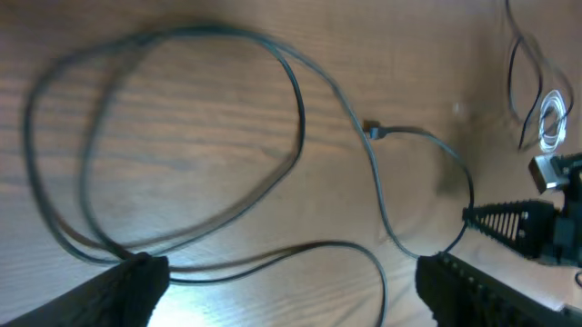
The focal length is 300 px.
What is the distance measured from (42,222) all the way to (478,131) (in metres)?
0.541

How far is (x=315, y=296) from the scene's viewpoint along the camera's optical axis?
312mm

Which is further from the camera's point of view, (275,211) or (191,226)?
(275,211)

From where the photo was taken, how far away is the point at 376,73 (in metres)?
0.340

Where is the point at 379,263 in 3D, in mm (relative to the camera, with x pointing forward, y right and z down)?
(363, 106, 123)

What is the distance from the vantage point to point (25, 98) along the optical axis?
0.593 feet

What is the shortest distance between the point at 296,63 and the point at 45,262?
247mm

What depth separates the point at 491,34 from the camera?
47.0 centimetres

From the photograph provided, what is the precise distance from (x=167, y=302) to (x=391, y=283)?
0.888ft

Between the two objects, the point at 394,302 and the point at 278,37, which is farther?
the point at 394,302

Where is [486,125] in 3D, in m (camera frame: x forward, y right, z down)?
(0.477, 0.315, -0.063)

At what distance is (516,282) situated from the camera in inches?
22.60

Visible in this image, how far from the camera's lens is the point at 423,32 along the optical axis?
0.379 m

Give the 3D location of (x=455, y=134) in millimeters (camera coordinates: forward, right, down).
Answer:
(430, 237, -43)

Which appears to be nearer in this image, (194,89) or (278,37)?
(194,89)

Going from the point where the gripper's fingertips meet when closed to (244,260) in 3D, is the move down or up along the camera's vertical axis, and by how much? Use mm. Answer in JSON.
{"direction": "down", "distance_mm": 53}

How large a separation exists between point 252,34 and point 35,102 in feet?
0.537

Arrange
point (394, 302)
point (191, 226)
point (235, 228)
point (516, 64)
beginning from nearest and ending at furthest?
point (191, 226), point (235, 228), point (394, 302), point (516, 64)

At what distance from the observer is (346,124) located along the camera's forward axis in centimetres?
32.0

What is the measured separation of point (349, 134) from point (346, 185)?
5.6 centimetres

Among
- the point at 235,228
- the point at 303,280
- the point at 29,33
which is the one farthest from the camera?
the point at 303,280

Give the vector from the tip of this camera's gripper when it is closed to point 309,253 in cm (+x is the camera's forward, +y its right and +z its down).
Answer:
(21.0, 1.8, 5.9)

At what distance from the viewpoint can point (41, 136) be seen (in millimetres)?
186

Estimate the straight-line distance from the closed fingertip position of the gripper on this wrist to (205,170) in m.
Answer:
0.167

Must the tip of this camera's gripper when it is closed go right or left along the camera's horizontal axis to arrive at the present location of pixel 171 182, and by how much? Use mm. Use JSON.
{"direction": "left", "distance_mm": 94}

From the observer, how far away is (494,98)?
48.4cm

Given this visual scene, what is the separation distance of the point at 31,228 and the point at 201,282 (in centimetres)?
12.3
